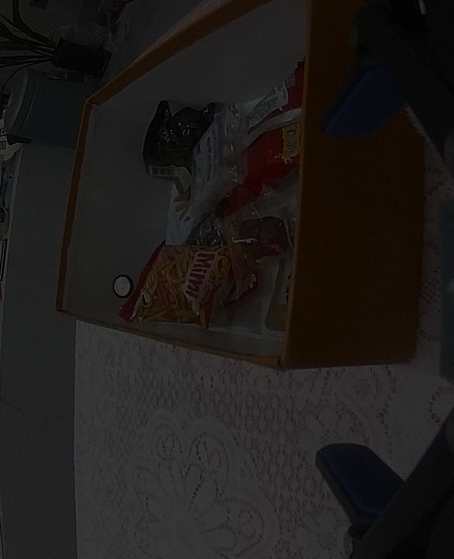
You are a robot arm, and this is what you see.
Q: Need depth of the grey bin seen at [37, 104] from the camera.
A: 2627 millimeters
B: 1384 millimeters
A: B: 1384 millimeters
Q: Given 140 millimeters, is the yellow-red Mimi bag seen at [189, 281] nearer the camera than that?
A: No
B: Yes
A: A: No
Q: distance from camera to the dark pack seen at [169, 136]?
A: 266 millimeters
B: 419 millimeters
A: B: 419 millimeters
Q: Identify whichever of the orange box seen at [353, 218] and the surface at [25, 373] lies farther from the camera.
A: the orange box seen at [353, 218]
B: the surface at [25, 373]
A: B: the surface at [25, 373]
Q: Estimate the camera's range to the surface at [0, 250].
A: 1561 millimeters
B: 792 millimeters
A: A: 1561 millimeters
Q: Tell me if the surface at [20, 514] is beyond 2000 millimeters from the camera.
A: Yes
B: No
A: B: No
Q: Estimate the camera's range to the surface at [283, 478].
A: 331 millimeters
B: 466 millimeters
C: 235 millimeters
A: A: 331 millimeters
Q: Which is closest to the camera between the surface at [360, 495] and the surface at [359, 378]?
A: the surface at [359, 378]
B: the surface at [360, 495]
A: B: the surface at [360, 495]
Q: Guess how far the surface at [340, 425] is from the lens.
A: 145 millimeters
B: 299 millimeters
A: B: 299 millimeters
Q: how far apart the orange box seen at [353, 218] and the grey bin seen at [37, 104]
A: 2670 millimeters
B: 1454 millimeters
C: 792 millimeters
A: B: 1454 millimeters
